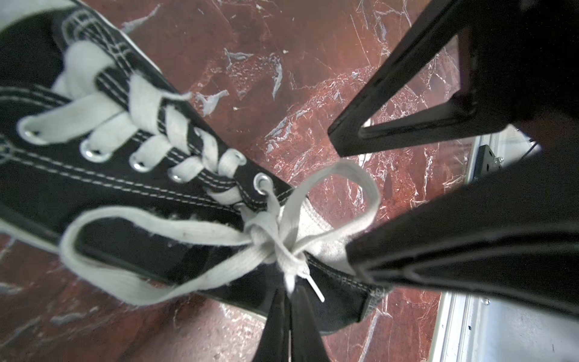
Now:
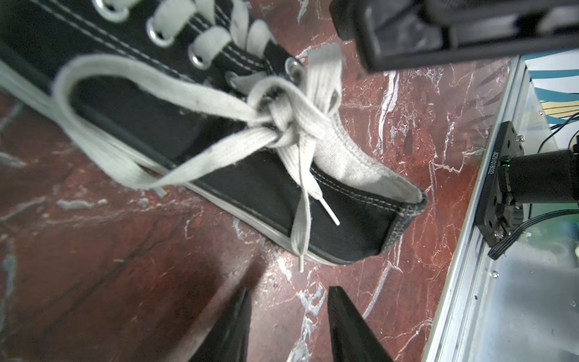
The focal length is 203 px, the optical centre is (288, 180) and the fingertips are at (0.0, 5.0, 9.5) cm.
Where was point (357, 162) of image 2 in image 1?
[331, 240]
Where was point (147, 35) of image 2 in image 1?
[130, 166]
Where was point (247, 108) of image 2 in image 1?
[230, 231]
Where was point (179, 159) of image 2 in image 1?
[174, 277]
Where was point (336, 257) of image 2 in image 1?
[321, 330]
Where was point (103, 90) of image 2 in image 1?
[101, 229]
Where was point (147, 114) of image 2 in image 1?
[139, 242]
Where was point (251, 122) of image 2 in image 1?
[234, 246]
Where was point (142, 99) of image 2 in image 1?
[134, 231]
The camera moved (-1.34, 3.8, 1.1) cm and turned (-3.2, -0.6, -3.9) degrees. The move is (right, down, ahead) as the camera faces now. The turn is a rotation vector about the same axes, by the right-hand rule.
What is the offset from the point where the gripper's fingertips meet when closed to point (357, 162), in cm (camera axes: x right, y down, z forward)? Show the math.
In image 1: (331, 240)
Lens distortion: small
Corrected for the turn = (331, 240) rotated by (3.2, 0.6, 3.9) degrees = (329, 231)
Disparity in y = 231 - 162 = 69 px
Pixels from centre = 231 - 180 = 51 px
Depth = (focal length · move down - pixels from centre · move ahead) / disparity = (203 · 3.8 - 51 · 1.1) / 69 = (771.4 - 56.1) / 69 = 715.3 / 69 = 10.4 cm
Right of the camera = (x - centre x) · depth / focal length = (357 - 288) · 10.4 / 203 = 3.5 cm
Down from the camera = (y - centre y) · depth / focal length = (162 - 180) · 10.4 / 203 = -0.9 cm
From the fingertips = (right, down, depth) - fingertips = (3.5, -0.9, 10.4) - (0.0, 5.0, 9.5) = (3.5, -5.9, 0.9) cm
Between the fingers? no
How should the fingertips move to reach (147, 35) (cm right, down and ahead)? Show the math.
In image 1: (130, 166)
Lens distortion: small
Corrected for the turn = (130, 166) rotated by (3.2, 0.6, 3.9) degrees = (134, 144)
Disparity in y = 144 - 35 = 109 px
Pixels from centre = 144 - 180 = -36 px
Depth = (focal length · move down - pixels from centre · move ahead) / disparity = (203 · 3.8 - (-36) · 1.1) / 109 = (771.4 - (-39.6)) / 109 = 811 / 109 = 7.4 cm
Right of the camera ≈ -5.2 cm
Down from the camera ≈ -5.0 cm
From the fingertips = (right, down, depth) - fingertips = (-5.2, -5.0, 7.4) - (0.0, 5.0, 9.5) = (-5.2, -10.0, -2.1) cm
Between the fingers? no
